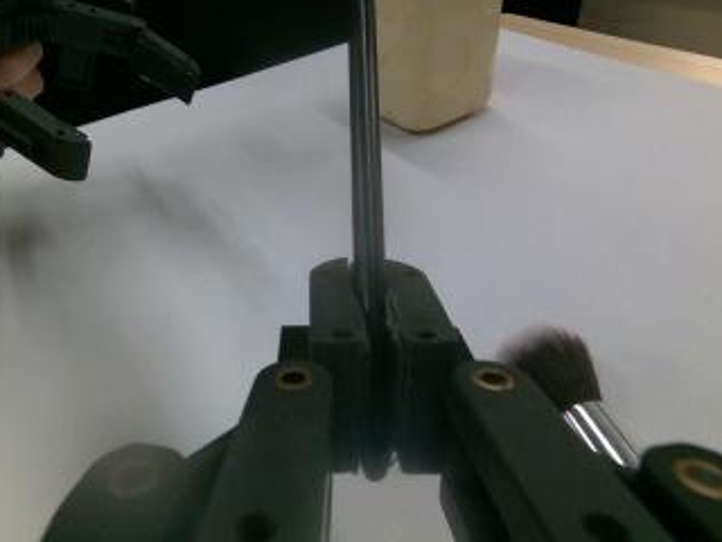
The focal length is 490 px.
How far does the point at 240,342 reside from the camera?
22.7cm

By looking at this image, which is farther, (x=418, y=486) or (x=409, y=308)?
(x=418, y=486)

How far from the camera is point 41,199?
350 mm

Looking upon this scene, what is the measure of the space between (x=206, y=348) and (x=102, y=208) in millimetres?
169

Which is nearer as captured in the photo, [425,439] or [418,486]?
[425,439]

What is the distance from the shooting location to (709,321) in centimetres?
21.5

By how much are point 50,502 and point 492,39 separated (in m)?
0.35

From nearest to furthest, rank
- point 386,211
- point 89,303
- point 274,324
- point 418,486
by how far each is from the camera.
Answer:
point 418,486
point 274,324
point 89,303
point 386,211

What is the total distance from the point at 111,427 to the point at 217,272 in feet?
0.32

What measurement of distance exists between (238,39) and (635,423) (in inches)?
31.52

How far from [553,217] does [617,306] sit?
0.07 metres

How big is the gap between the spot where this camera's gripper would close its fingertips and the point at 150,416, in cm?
13.6

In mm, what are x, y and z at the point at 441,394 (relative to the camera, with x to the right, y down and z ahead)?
(12, 19, 76)

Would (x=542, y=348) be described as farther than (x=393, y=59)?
No

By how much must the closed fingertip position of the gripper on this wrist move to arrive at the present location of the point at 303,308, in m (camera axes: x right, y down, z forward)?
(-0.028, 0.012, 0.127)

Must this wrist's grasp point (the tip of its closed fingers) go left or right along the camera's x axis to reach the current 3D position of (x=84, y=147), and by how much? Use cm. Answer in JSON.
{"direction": "left", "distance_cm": 11.1}

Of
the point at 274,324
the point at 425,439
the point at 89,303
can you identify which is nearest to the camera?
the point at 425,439

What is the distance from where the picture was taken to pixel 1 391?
21.5cm

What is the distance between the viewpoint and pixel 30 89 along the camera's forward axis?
245mm

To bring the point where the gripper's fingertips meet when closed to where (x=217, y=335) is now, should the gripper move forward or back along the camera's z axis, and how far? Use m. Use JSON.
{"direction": "forward", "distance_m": 0.118}

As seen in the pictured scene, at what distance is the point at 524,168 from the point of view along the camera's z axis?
12.37 inches

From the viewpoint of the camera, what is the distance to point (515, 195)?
0.964ft

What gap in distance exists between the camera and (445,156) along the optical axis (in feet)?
1.09

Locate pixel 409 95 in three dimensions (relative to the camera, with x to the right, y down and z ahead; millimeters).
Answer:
(32, -120, 339)

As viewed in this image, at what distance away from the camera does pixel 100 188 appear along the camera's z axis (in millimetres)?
351

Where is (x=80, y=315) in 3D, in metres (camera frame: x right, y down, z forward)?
(-0.150, 0.024, 0.249)

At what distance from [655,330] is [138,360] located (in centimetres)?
22.8
